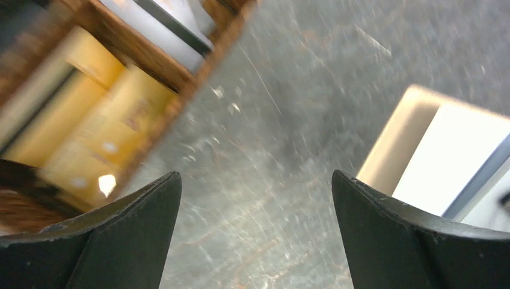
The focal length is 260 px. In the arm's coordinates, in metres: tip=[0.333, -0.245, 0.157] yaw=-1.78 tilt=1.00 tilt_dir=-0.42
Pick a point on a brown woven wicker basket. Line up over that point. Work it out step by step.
Brown woven wicker basket: pixel (25, 216)
Spot straight below the gripper: (217, 173)
Error right in the picture ≈ -0.141 m
Error up in the picture ≈ -0.027 m
Picture right, in the arm's axes = (cos(yaw), sin(yaw)) = (cos(-1.78), sin(-1.78)) = (-0.208, -0.978)
Picture up, in the arm's axes = (-sin(yaw), cos(yaw)) = (0.978, -0.208)
Move = error right · picture right + error up · picture up = -0.141 · (-0.208, -0.978) + (-0.027) · (0.978, -0.208) = (0.003, 0.144) m
New position = tip + move = (0.333, -0.245) + (0.003, 0.144) = (0.336, -0.101) m
Distance to move = √(0.003² + 0.144²) = 0.144 m
Lined up to begin with (within 0.02 m)? 0.144 ≥ 0.02, so no
